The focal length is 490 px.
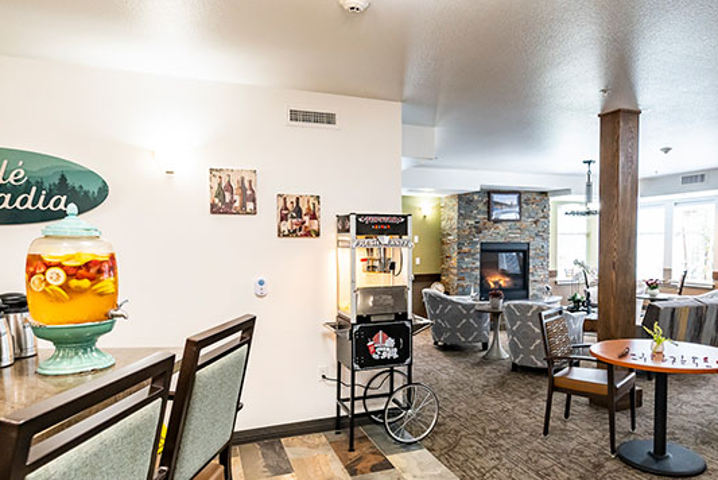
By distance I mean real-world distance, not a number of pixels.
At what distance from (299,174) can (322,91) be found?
692 millimetres

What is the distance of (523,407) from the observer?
436 centimetres

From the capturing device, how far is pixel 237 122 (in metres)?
3.94

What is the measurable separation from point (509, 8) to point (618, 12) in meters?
0.60

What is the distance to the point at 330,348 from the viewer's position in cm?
408

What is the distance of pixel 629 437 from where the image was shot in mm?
3482

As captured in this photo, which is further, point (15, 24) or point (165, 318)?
point (165, 318)

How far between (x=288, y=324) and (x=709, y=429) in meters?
3.57

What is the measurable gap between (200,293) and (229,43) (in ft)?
5.82

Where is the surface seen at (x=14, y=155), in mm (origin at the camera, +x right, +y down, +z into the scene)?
(-2174, -525, 3538)

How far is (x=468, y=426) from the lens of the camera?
156 inches

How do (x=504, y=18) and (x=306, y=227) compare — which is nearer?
(x=504, y=18)

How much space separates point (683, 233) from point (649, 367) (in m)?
8.34

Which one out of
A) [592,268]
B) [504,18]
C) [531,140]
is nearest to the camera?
[504,18]

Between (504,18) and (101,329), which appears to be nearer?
(101,329)

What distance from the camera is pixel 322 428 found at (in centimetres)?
403

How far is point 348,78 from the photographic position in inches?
146

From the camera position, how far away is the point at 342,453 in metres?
3.55

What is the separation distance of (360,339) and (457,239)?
19.6ft

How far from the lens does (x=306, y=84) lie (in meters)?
3.88

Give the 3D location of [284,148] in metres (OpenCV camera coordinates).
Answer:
(-0.54, -0.71, 4.03)

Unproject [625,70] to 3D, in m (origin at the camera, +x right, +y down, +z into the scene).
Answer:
(1.93, -1.21, 3.32)

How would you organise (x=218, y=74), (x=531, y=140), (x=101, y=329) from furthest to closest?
(x=531, y=140), (x=218, y=74), (x=101, y=329)
